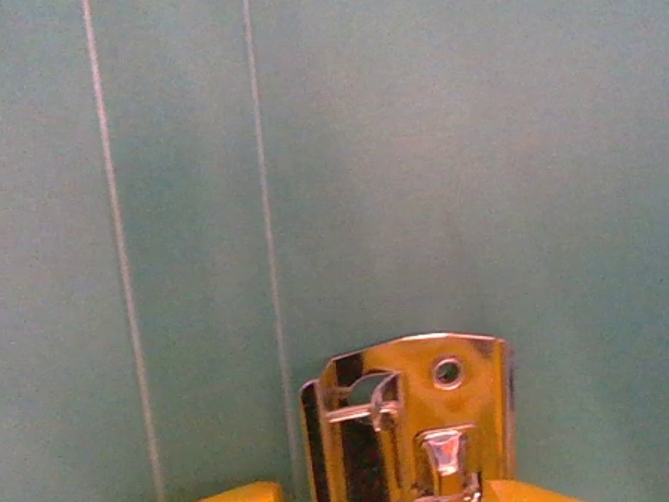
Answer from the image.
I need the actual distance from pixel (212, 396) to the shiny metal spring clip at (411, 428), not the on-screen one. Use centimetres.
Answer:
3 centimetres
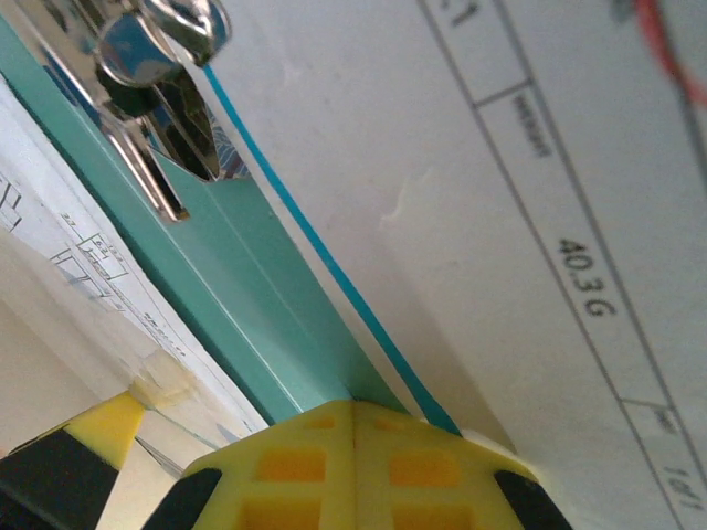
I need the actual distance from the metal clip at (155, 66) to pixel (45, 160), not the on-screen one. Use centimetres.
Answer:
8 centimetres
